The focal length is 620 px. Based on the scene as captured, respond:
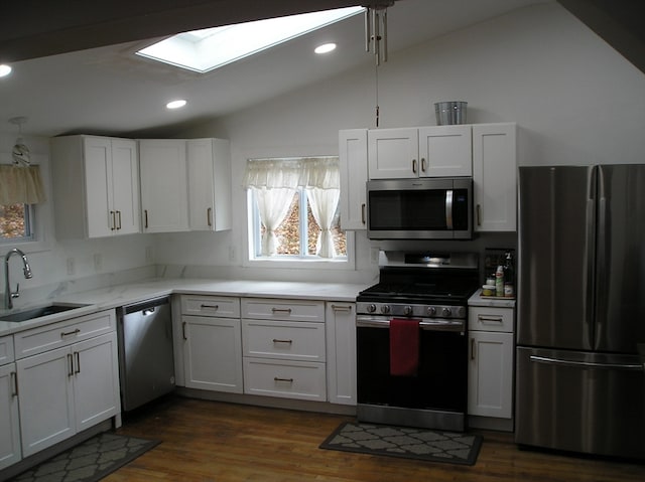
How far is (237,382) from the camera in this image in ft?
15.4

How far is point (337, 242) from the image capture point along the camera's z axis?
5004 millimetres

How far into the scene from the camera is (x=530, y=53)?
4293 millimetres

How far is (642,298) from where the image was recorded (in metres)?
3.53

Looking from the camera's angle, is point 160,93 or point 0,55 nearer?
point 0,55

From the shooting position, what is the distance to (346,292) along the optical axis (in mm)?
4480

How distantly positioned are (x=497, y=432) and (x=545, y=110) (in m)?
2.21

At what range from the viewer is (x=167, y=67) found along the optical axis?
3.63m

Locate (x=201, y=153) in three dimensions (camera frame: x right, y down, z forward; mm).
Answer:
(-967, -698, 4949)

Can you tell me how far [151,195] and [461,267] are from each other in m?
2.47

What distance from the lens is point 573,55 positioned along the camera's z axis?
13.8ft

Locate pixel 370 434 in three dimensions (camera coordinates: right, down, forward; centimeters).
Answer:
(31, 127, 409)

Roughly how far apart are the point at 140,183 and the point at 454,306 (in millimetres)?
2621

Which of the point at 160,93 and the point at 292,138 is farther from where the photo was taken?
the point at 292,138

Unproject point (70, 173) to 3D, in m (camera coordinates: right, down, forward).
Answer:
(-1.79, -0.48, 4.41)

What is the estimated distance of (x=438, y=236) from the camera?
13.8 ft

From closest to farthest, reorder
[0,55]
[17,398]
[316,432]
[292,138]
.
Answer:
[0,55], [17,398], [316,432], [292,138]

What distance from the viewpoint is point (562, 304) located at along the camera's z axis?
3686 millimetres

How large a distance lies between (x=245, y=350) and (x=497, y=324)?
6.06ft

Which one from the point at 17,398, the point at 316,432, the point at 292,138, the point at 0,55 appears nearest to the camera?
the point at 0,55

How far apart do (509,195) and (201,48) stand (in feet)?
7.19

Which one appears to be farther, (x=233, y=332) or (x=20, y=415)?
(x=233, y=332)

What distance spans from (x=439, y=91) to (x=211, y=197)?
1943 mm
